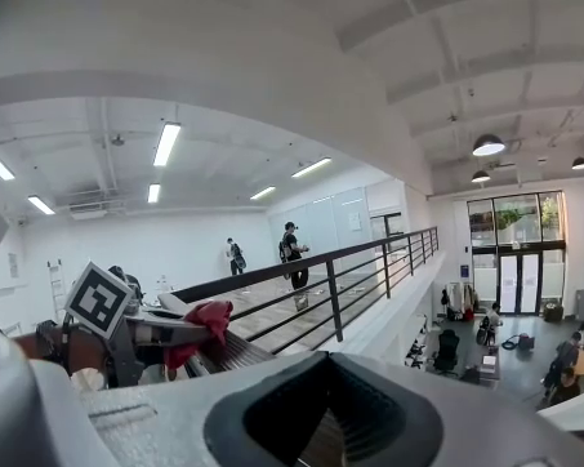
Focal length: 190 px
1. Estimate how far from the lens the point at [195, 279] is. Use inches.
239.9
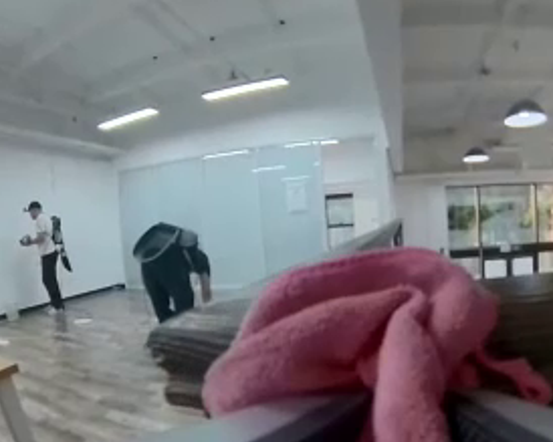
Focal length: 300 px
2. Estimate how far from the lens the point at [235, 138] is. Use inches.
208.1
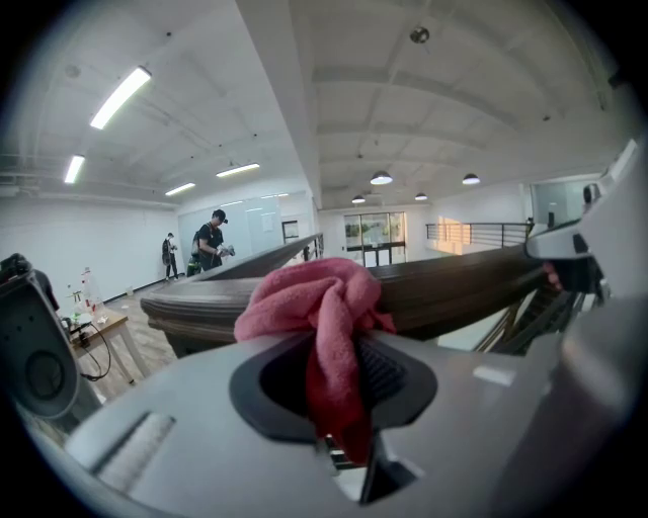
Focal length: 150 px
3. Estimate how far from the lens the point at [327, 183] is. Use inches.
261.9
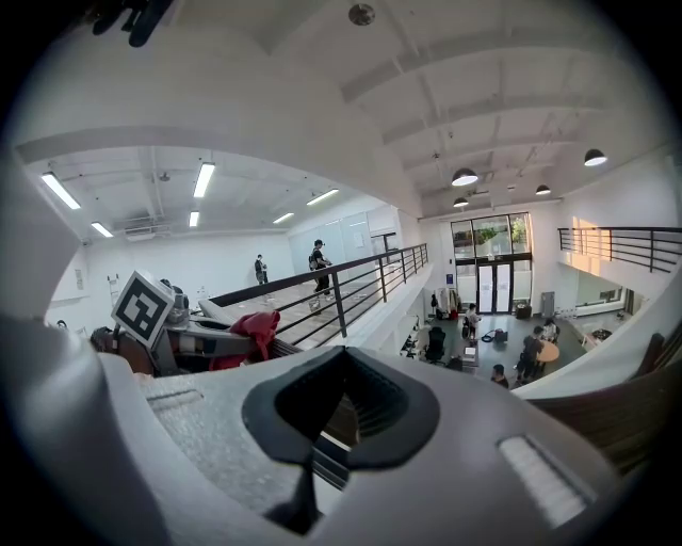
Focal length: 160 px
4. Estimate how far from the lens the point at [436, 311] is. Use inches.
259.1
